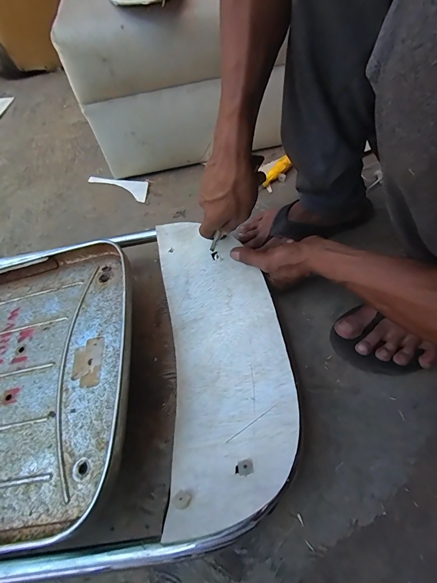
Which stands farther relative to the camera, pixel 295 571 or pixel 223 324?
pixel 223 324

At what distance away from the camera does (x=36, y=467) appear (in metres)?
0.338

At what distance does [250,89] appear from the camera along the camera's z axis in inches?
12.36

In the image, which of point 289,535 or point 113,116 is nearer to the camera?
point 289,535

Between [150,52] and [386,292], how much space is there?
0.565 meters

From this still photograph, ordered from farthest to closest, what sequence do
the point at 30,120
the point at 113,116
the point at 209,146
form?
1. the point at 30,120
2. the point at 209,146
3. the point at 113,116

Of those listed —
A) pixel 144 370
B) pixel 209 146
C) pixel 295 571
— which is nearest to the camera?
pixel 295 571

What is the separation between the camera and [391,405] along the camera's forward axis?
393mm

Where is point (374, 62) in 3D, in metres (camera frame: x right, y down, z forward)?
(0.099, -0.145, 0.195)

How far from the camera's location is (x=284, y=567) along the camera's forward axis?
1.066 feet

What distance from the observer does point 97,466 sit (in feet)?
1.066

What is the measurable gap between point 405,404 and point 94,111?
716 mm

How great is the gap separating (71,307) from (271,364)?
297 millimetres

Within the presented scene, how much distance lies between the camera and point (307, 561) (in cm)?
32.5

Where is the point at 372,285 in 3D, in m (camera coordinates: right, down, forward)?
(0.176, -0.007, 0.353)

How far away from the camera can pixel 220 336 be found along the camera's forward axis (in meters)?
0.449

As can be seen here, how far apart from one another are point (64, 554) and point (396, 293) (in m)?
0.416

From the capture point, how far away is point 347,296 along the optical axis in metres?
0.489

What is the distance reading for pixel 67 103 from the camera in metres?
0.986

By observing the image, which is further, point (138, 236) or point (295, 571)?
point (138, 236)

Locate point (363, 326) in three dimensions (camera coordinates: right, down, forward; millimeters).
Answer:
(204, 50, 436)

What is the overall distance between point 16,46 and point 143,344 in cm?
123.1

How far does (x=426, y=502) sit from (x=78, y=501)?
1.214 feet
